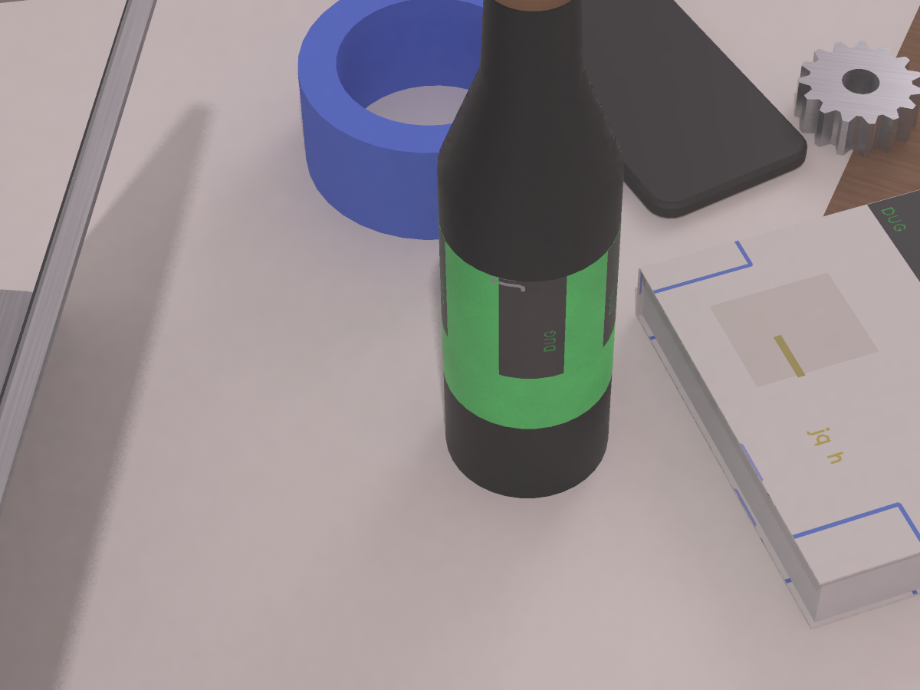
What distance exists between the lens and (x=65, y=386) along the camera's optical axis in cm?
81.3

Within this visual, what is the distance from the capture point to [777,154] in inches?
34.56

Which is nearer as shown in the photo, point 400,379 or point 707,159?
point 400,379

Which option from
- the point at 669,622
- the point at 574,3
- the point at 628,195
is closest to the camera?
the point at 574,3

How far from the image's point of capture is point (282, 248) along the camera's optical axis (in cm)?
85.9

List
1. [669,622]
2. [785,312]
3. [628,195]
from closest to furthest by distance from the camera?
[669,622], [785,312], [628,195]

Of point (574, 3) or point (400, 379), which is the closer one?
point (574, 3)

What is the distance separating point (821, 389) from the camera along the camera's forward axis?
77.1cm

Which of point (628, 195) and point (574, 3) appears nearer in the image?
point (574, 3)

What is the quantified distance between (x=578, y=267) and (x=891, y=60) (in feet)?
0.88

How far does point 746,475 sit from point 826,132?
188 mm

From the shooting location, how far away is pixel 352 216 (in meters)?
0.87

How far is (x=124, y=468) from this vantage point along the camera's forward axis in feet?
2.58

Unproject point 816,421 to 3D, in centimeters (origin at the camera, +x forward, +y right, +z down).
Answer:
(76.1, 12.6, 2.7)

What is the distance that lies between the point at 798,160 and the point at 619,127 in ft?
0.24

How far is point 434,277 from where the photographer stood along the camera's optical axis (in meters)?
0.85

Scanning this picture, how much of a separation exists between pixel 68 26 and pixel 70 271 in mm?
399

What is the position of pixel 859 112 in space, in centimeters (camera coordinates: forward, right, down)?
(87.7, 16.3, -9.5)

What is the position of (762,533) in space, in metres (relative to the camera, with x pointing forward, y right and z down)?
(0.762, 0.107, 0.067)

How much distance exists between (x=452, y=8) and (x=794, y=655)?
0.31 m

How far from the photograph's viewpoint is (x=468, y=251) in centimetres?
68.9

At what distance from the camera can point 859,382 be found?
0.77 metres

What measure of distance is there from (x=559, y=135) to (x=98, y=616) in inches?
9.37
